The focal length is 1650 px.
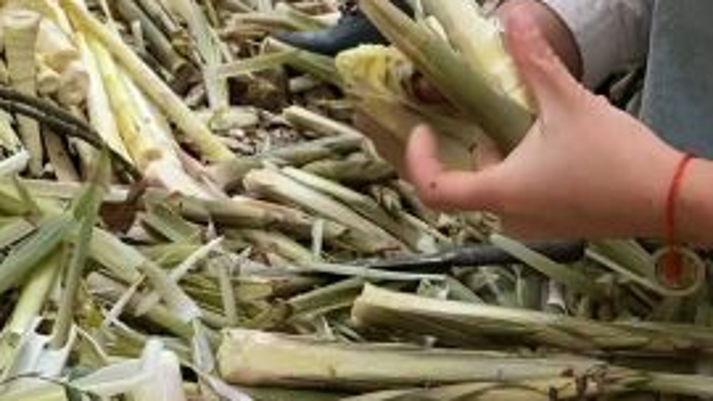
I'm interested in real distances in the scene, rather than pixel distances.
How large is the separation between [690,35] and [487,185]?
30cm

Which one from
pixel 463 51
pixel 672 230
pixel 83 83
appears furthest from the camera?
pixel 83 83

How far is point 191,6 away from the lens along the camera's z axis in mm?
2198

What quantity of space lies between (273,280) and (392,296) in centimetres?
16

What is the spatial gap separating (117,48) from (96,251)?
533 mm

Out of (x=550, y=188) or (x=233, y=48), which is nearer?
(x=550, y=188)

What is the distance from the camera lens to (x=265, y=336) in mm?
1383

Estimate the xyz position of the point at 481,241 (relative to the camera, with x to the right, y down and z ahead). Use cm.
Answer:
(13, 4, 167)

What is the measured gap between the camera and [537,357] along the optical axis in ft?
4.59

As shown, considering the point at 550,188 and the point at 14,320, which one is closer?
the point at 550,188

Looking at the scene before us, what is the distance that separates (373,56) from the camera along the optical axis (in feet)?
4.58

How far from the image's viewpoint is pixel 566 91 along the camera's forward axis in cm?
118

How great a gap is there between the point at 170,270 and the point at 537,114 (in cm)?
44

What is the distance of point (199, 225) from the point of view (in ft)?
5.57

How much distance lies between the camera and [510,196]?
3.91 feet

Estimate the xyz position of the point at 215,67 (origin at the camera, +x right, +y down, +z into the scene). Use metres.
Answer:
(-0.17, -0.16, 2.08)

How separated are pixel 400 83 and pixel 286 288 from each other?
27 centimetres

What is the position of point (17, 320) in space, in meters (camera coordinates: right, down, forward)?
(-0.29, 0.10, 1.42)

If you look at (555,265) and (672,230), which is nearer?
(672,230)

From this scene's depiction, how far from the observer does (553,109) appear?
46.7 inches

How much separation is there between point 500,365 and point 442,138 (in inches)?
7.8

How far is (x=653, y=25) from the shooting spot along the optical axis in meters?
1.45

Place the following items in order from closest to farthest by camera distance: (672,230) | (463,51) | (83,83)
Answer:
(672,230)
(463,51)
(83,83)
